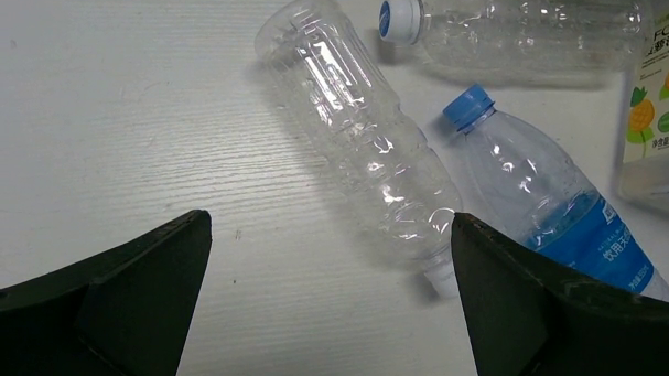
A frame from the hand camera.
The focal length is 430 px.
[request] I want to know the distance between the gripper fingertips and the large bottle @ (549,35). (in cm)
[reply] 27.7 cm from the fingertips.
